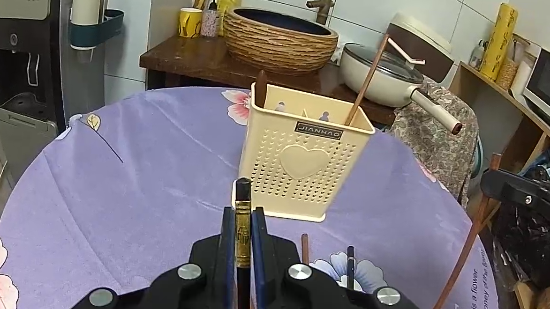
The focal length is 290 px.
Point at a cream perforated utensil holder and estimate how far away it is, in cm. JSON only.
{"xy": [300, 157], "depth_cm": 32.0}
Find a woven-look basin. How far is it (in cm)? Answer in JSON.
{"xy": [280, 39], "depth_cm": 75.5}
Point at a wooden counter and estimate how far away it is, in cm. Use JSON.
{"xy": [194, 58], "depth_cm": 84.3}
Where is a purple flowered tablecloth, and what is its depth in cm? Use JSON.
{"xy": [130, 194], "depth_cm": 35.7}
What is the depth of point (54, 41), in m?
0.591
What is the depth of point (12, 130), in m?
0.735
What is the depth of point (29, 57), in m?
0.624
